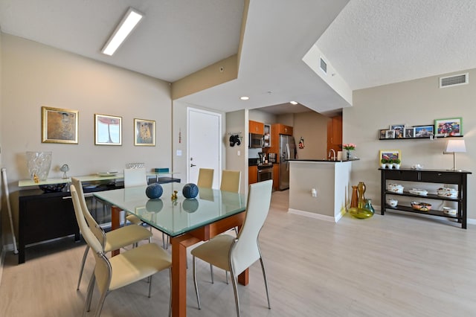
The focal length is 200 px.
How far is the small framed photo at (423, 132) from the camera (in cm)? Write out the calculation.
Edge pixels: (414, 132), (433, 131)
True size: about 35.9 cm
Apparent size = sqrt((433 - 414)^2 + (132 - 131)^2) = 19 px
Distance = focal length * true size / apparent size = 200 * 35.9 / 19 = 377.9 cm
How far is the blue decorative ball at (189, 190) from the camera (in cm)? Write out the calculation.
Edge pixels: (182, 191), (198, 191)
True size: about 16.5 cm
Apparent size = 198 - 182 = 16 px
Distance = focal length * true size / apparent size = 200 * 16.5 / 16 = 206.2 cm
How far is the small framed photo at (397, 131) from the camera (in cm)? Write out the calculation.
Edge pixels: (389, 127), (404, 127)
True size: about 30.1 cm
Apparent size = 404 - 389 = 15 px
Distance = focal length * true size / apparent size = 200 * 30.1 / 15 = 401.3 cm
